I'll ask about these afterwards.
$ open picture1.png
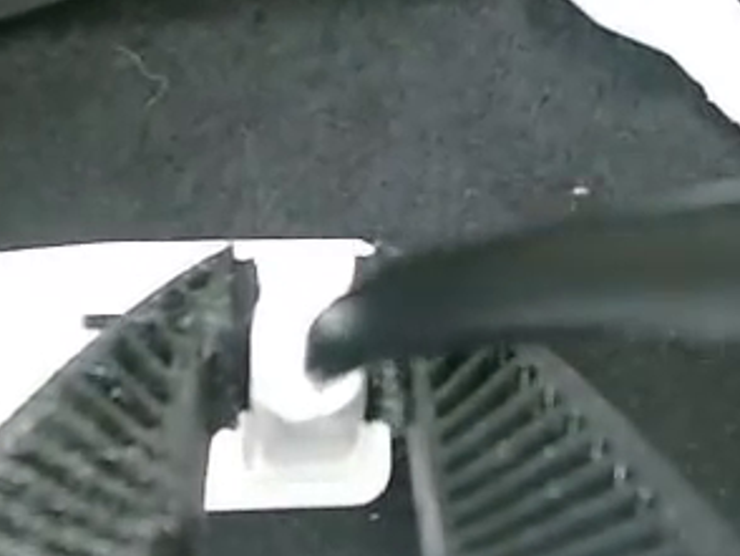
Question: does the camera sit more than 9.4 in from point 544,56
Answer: No

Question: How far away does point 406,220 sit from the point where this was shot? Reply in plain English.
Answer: Point 406,220 has a depth from the camera of 5.7 in.

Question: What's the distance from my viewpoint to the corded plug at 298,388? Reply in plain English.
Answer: From the viewpoint of this photo, the corded plug at 298,388 is 4.7 in away.

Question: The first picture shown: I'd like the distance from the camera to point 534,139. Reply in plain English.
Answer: Measured from the camera, point 534,139 is 5.7 in away.

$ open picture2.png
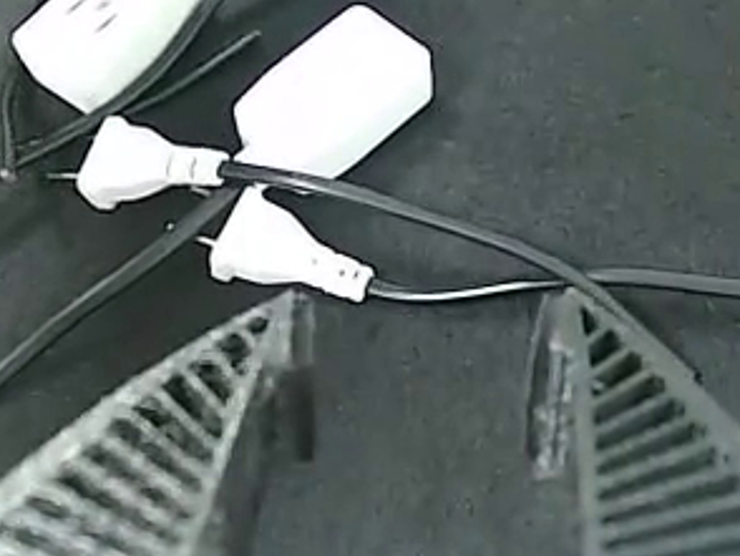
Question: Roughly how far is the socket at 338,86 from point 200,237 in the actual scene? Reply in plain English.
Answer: From the socket at 338,86 to point 200,237 it is 2.1 in.

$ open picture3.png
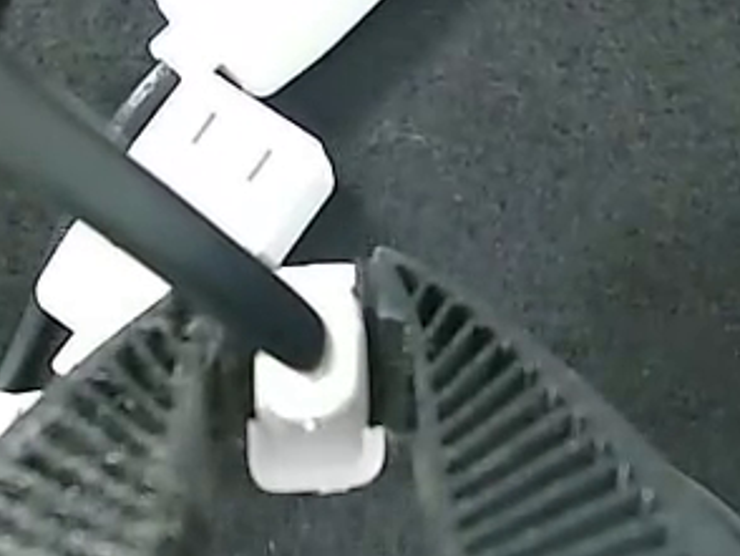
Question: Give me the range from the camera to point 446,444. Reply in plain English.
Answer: The z-distance from the camera to point 446,444 is 4.1 in.

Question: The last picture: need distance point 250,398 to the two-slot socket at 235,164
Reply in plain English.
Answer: Straight-line distance, point 250,398 to the two-slot socket at 235,164: 2.9 in.

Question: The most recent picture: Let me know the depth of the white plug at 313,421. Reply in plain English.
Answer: The camera sees the white plug at 313,421 at a depth of 4.6 in.

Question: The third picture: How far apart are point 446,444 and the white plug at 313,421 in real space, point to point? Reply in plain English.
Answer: distance from point 446,444 to the white plug at 313,421 is roughly 0.7 in

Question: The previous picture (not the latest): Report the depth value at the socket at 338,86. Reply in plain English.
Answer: The z-distance from the camera to the socket at 338,86 is 11.3 in.

